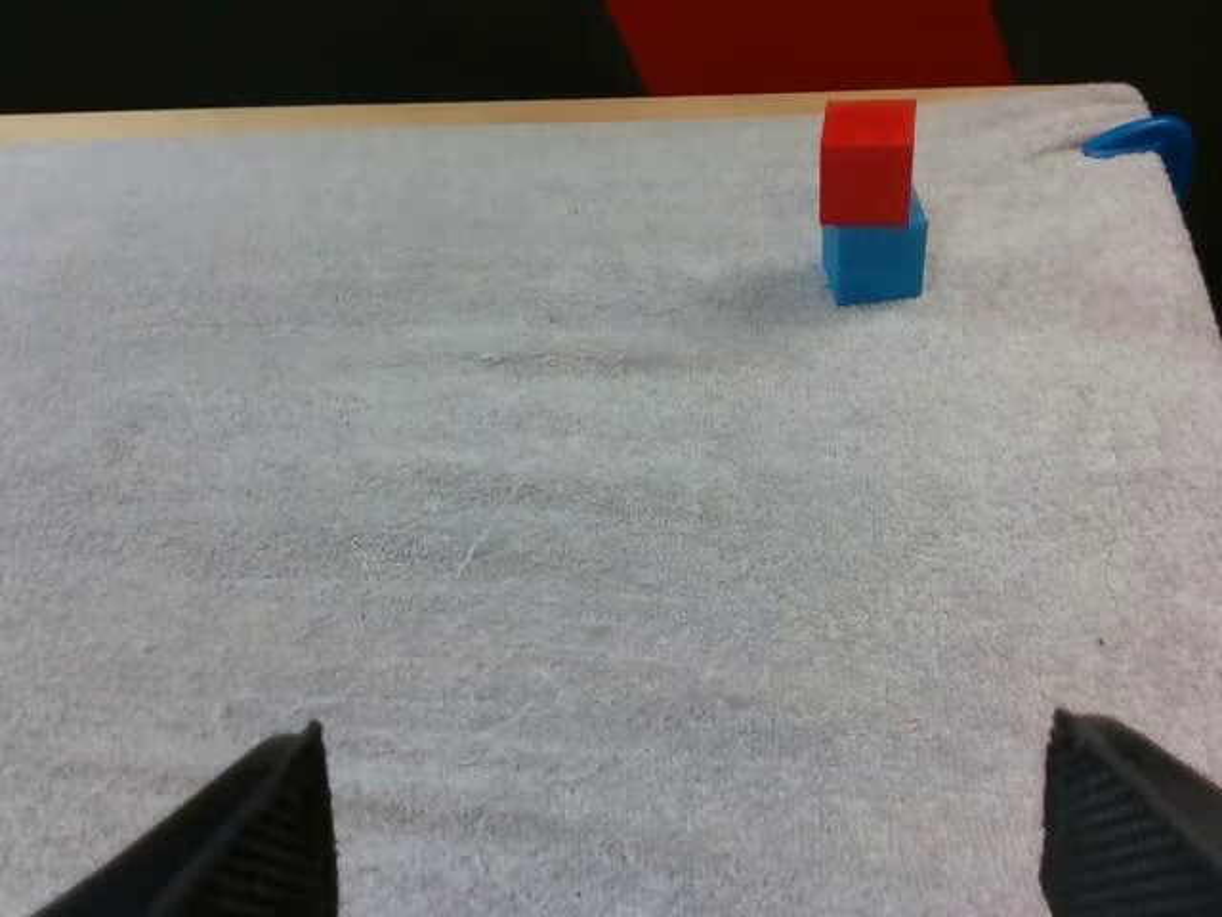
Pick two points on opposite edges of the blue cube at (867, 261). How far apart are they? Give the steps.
Physical size ≈ 4.6 cm
Edge pixels: (826, 277), (926, 239)
Size in pixels = sqrt((926 - 826)^2 + (277 - 239)^2) = 107 px
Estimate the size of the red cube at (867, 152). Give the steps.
Physical size ≈ 5.1 cm
Edge pixels: (867, 102), (867, 224)
Size in pixels = 224 - 102 = 122 px
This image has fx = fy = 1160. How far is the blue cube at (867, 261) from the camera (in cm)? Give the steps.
Depth = focal length * physical size / size in pixels = 1160 * 4.6 / 107 = 49.9 cm
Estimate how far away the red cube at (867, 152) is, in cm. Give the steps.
Depth = focal length * physical size / size in pixels = 1160 * 5.1 / 122 = 48.5 cm
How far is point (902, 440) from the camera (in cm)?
46.4
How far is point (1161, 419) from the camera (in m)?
0.46
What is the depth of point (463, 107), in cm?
71.7
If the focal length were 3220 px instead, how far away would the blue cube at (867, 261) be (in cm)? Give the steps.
Depth = focal length * physical size / size in pixels = 3220 * 4.6 / 107 = 138.4 cm
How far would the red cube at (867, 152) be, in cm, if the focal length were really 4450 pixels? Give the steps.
Depth = focal length * physical size / size in pixels = 4450 * 5.1 / 122 = 186.0 cm
